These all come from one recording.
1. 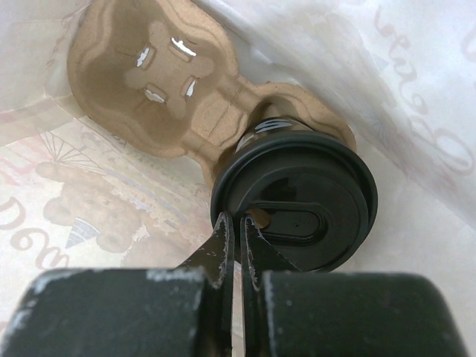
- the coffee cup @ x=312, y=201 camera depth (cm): 13.6
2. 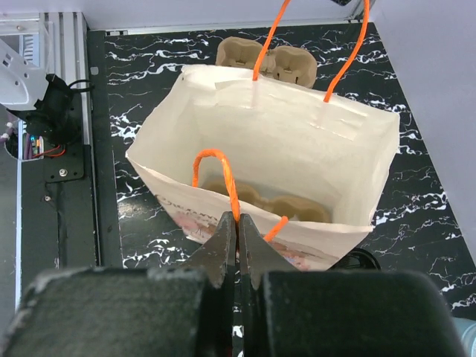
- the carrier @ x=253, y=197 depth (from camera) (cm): 42.0
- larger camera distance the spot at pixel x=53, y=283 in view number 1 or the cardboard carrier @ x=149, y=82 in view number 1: cardboard carrier @ x=149, y=82 in view number 1
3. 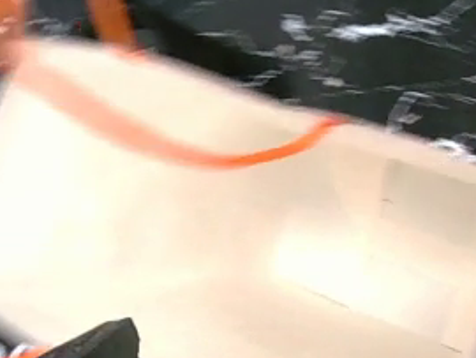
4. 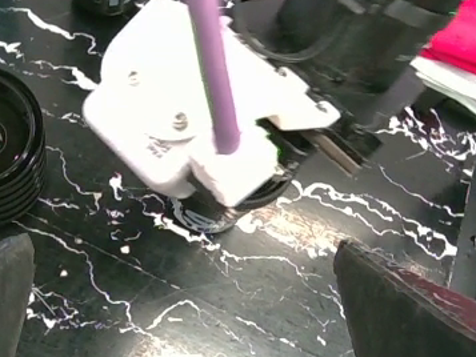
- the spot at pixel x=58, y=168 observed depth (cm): 40.6
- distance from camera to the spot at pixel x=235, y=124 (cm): 12.4
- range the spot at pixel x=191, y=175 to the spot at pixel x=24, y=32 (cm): 36.9
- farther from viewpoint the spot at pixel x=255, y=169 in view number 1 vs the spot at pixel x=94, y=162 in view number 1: spot at pixel x=94, y=162 in view number 1
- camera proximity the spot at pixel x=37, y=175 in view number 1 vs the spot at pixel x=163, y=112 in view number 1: spot at pixel x=37, y=175 in view number 1
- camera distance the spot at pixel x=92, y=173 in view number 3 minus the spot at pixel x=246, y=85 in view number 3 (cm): -20.5
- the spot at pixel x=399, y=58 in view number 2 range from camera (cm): 72.8
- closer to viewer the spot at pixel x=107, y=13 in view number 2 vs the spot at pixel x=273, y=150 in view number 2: spot at pixel x=273, y=150 in view number 2
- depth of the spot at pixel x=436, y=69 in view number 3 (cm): 46.5
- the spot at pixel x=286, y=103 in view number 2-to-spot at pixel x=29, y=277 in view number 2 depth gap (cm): 19.5
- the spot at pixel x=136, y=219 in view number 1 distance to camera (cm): 16.8
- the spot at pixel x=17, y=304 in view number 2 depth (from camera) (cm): 47.5
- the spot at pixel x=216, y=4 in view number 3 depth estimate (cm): 56.8
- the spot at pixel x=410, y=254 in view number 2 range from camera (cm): 60.0
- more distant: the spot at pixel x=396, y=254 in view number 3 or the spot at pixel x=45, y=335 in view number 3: spot at pixel x=396, y=254 in view number 3
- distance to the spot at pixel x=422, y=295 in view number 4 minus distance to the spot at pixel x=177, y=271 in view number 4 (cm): -29.3
